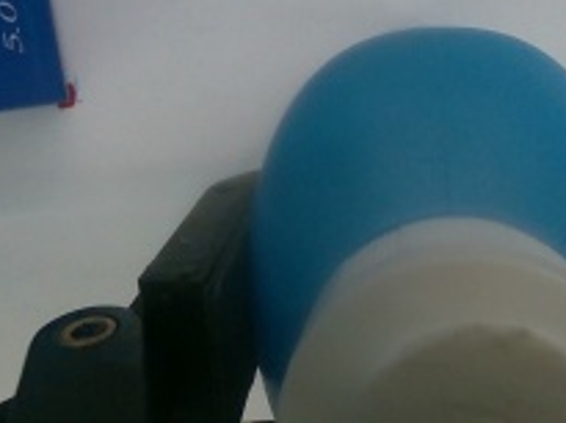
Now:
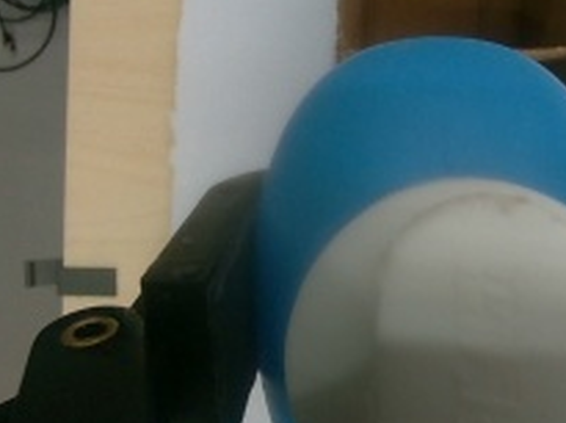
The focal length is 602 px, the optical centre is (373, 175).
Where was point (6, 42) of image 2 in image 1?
out of view
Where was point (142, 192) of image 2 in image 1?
out of view
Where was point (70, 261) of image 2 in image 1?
out of view
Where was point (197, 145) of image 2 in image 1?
out of view
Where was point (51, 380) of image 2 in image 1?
on the gripper
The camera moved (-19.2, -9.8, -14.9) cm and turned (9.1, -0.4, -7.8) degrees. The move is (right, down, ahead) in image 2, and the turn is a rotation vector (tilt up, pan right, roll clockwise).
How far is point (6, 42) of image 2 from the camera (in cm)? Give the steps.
Same point in image 1: out of view, so can't triangulate
Depth by eye ~ 109.0 cm
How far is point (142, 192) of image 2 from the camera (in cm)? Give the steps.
Same point in image 1: out of view, so can't triangulate
Depth by eye ~ 41.7 cm
